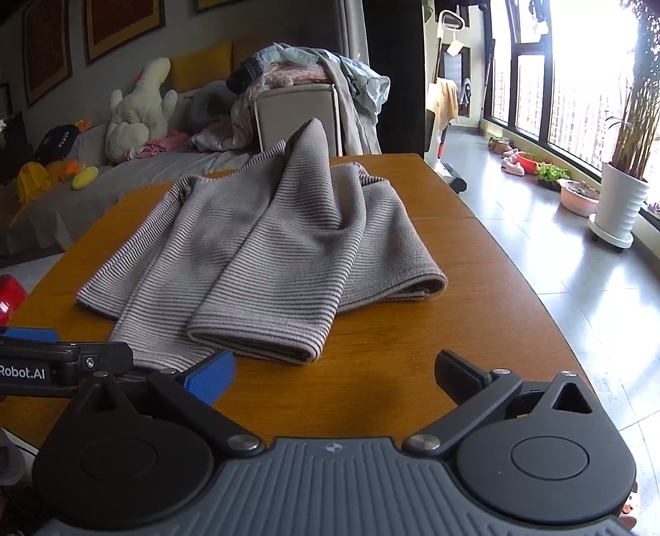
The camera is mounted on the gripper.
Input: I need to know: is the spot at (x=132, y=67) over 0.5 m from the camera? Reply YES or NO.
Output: YES
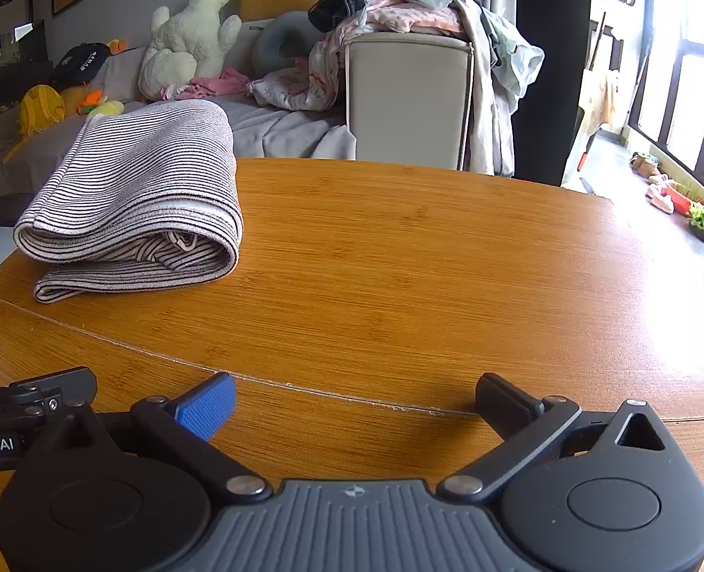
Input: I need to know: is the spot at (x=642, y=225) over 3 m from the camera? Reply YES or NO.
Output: NO
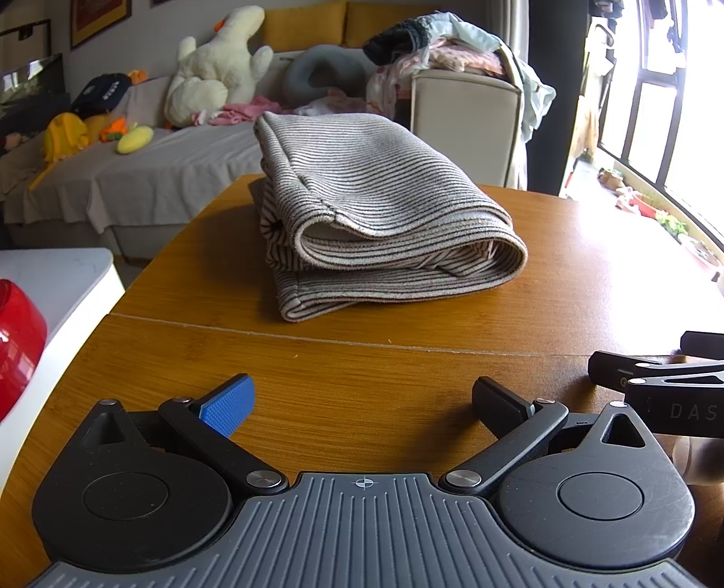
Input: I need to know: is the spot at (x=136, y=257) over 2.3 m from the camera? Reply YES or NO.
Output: NO
